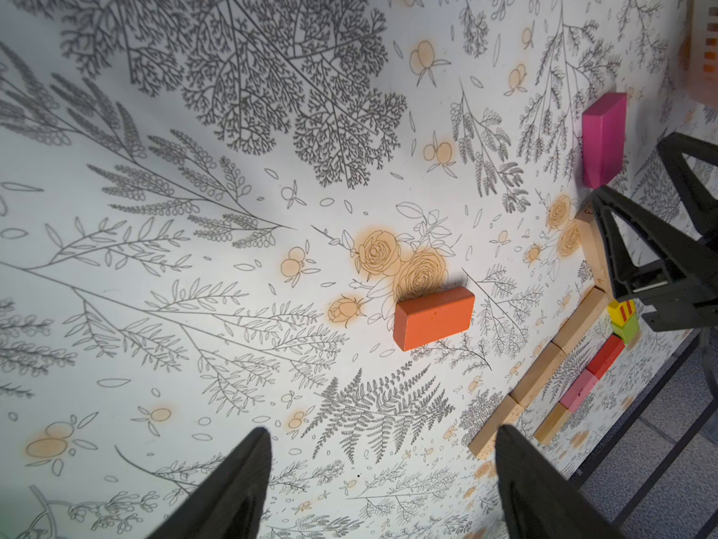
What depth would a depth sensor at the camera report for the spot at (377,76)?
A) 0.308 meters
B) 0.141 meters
B) 0.141 meters
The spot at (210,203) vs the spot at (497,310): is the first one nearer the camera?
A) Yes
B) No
A) Yes
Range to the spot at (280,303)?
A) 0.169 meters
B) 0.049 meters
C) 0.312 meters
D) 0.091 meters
A) 0.169 meters
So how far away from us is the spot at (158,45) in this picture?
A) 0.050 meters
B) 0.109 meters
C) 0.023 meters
B) 0.109 meters
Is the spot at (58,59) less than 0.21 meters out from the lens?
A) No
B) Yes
B) Yes
